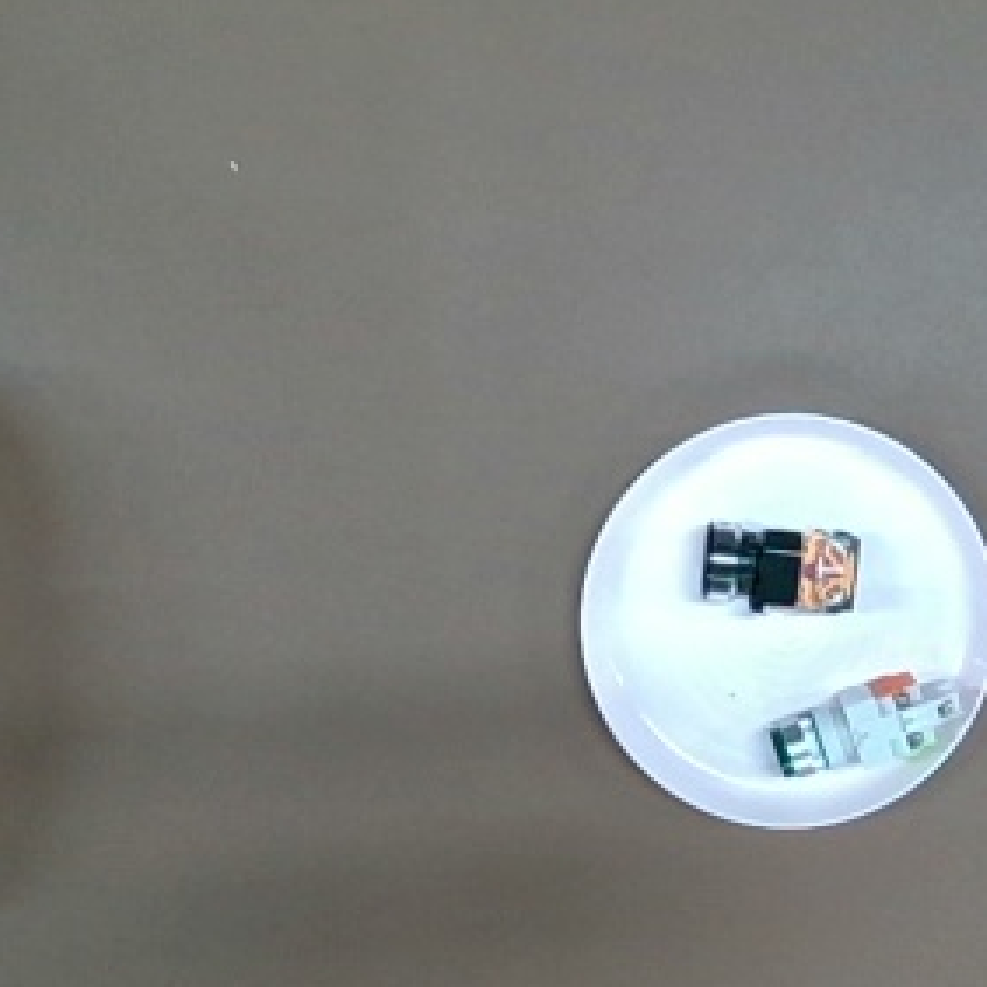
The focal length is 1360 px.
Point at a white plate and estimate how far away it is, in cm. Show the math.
Position in the image: (705, 708)
Opposite edges: (789, 414), (789, 827)
Size in pixels = 827 - 414 = 413 px
Real size ≈ 18.5 cm
Distance from the camera = focal length × real size / size in pixels = 1360 × 18.5 / 413 = 60.9 cm
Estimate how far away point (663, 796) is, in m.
0.630
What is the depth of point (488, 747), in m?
0.631
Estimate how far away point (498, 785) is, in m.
0.633
